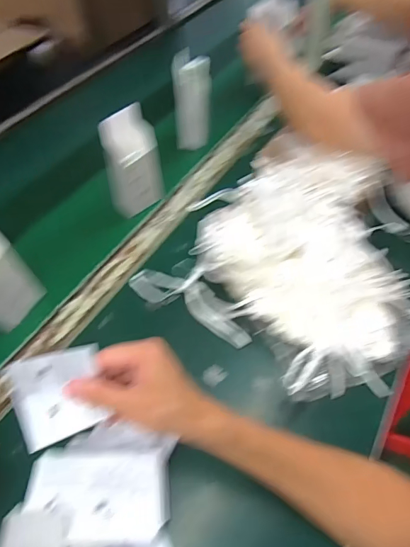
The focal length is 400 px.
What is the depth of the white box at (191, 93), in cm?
75.2
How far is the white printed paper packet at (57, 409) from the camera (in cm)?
36.8
